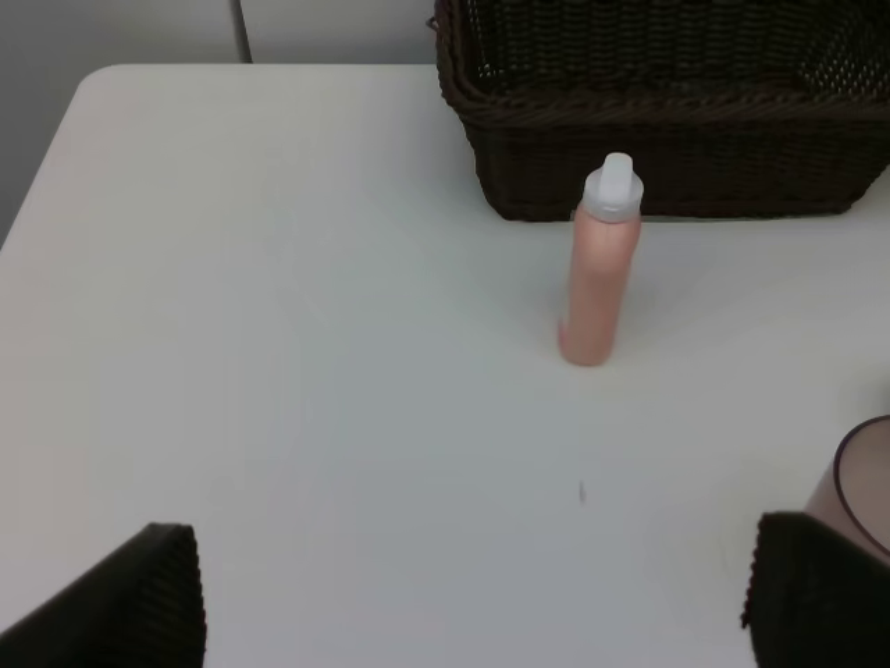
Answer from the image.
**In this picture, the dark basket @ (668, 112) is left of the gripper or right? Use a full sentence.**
To center on the dark basket @ (668, 112), the arm must translate right.

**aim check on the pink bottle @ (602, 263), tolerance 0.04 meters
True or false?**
False

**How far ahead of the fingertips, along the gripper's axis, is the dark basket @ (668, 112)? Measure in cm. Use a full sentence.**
Ignoring sideways offset, the dark basket @ (668, 112) is ahead of the fingertips along the approach axis by 36.8 centimeters.

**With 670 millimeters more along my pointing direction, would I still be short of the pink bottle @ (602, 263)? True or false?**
False

